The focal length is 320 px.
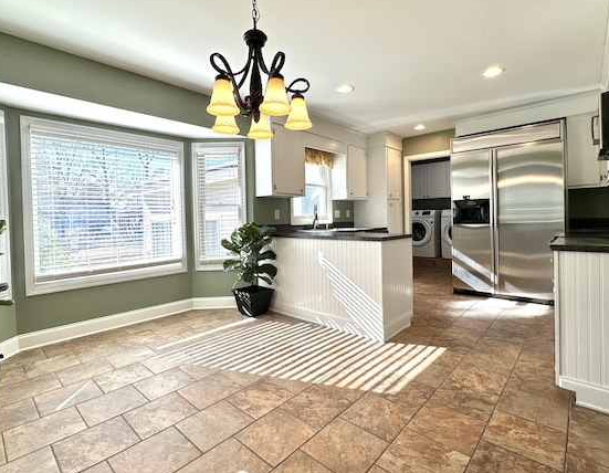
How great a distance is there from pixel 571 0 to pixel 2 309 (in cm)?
474

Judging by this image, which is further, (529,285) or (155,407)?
(529,285)

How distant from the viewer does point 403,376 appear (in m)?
2.26

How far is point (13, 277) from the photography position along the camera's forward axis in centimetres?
267

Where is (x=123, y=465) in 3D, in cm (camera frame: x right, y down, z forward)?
(-82, 103, 145)

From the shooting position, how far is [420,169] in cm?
749

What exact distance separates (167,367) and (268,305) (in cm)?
149

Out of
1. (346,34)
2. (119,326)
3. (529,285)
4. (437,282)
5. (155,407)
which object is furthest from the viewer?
(437,282)

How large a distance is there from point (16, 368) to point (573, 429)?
3657 millimetres

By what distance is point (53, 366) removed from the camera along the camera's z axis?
96.1 inches

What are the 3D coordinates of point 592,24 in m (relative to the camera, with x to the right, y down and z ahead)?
(2.08, -1.53, 2.28)

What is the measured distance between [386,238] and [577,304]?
1.34m

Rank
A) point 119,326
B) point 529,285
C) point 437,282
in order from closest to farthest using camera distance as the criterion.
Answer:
point 119,326 < point 529,285 < point 437,282

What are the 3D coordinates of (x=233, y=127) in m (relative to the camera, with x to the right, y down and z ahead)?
(-0.47, -0.73, 2.05)

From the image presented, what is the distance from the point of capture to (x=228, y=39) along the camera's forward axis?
231 cm

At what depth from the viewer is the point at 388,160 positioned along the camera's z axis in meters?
5.15

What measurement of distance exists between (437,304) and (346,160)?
236 centimetres

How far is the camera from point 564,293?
1922mm

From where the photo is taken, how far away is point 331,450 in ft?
5.07

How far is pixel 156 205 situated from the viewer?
356 centimetres

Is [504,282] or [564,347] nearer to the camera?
[564,347]

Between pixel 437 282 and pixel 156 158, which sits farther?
pixel 437 282

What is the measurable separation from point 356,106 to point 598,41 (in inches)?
85.9
